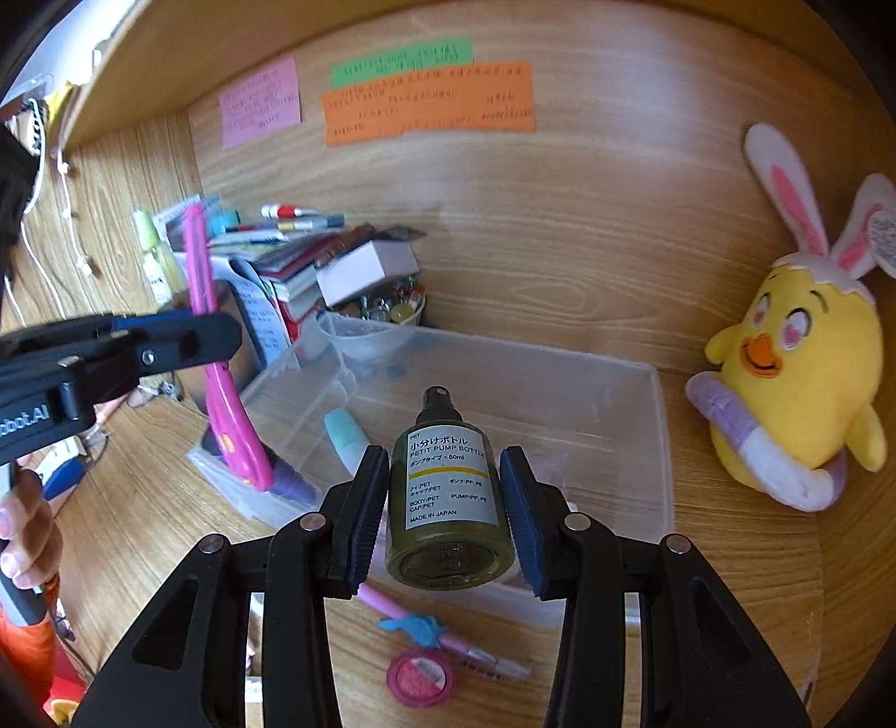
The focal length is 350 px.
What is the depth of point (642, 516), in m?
0.148
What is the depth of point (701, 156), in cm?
17.3
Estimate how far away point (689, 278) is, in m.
0.240
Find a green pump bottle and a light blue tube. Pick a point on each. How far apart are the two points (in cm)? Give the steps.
Green pump bottle: at (448, 493), depth: about 9.6 cm
Light blue tube: at (348, 437), depth: about 24.8 cm
Gap across the image: about 7.2 cm
Depth gap = 24.8 - 9.6 = 15.2 cm
Distance = sqrt(gap across the image^2 + depth gap^2) = sqrt(7.2^2 + 15.2^2) = 16.8 cm
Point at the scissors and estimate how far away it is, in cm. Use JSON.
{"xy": [224, 392], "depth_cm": 12.5}
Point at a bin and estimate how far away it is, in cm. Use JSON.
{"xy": [644, 448], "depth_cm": 18.1}
